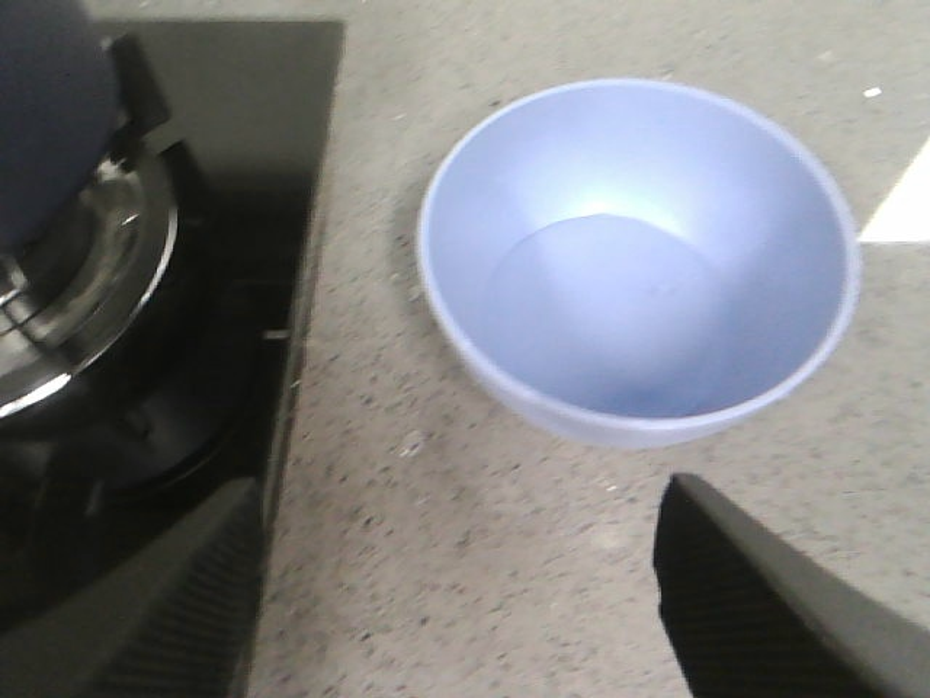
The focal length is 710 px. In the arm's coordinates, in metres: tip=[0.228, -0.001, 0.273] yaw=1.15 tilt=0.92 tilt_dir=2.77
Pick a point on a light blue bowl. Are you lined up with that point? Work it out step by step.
Light blue bowl: pixel (641, 255)
Spot straight below the gripper: (505, 660)
Gap right in the picture: about 0.070 m
Gap up in the picture: about 0.162 m
Picture right, in the arm's axes = (cos(yaw), sin(yaw)) = (cos(1.15), sin(1.15)) = (0.408, 0.913)
Picture up, in the arm's axes = (-sin(yaw), cos(yaw)) = (-0.913, 0.408)
Move = gap right * picture right + gap up * picture up = 0.070 * (0.408, 0.913) + 0.162 * (-0.913, 0.408) = (-0.119, 0.130) m
Target = tip + move = (0.228, -0.001) + (-0.119, 0.130) = (0.109, 0.129) m
Distance to move = sqrt((-0.119)^2 + 0.130^2) = 0.176 m
Lined up (within 0.02 m)? 0.176 >= 0.02, so no
